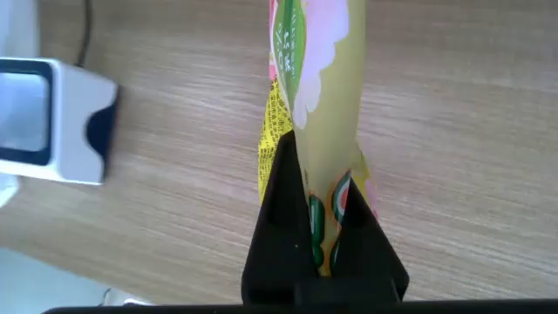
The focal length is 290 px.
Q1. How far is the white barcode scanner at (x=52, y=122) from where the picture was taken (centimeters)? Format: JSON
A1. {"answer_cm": 24.8}

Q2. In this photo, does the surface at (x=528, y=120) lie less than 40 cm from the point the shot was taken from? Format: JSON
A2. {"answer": true}

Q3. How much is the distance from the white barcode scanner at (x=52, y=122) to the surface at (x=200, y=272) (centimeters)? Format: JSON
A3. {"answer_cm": 19.0}

